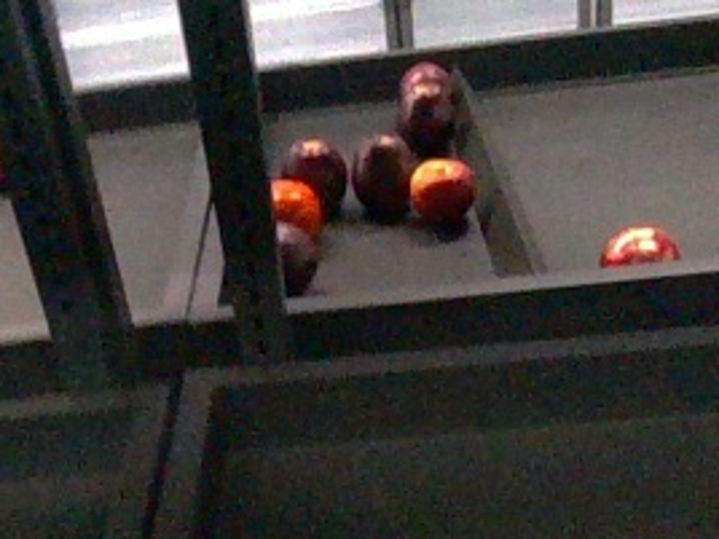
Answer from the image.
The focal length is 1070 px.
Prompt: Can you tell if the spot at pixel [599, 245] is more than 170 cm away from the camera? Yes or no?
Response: no

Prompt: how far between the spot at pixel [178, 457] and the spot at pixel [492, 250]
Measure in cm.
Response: roughly 45.1 cm

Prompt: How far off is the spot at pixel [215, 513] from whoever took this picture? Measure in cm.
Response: roughly 78.9 cm

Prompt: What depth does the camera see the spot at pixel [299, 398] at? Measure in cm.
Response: roughly 86.2 cm

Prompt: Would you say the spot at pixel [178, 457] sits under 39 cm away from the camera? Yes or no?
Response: no

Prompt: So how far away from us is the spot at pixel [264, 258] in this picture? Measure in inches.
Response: roughly 34.0 in

